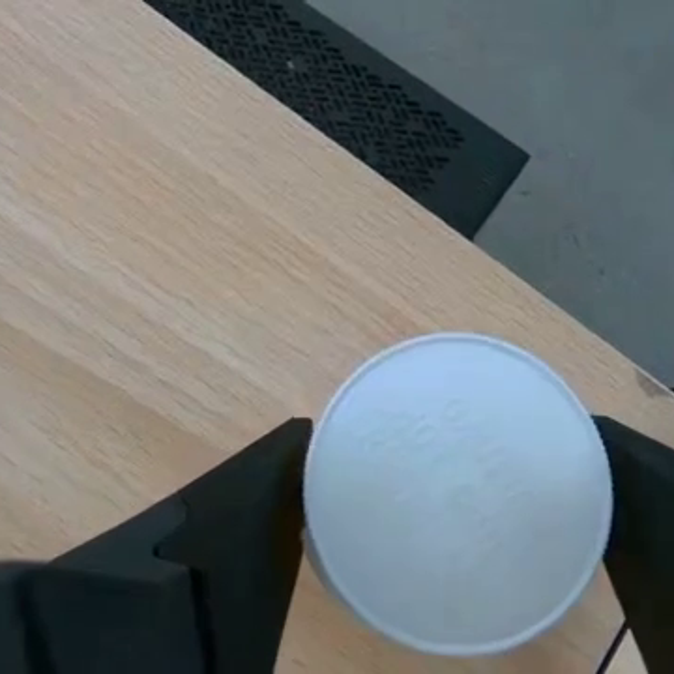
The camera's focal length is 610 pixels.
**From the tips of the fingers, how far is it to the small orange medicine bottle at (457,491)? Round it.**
approximately 3 cm

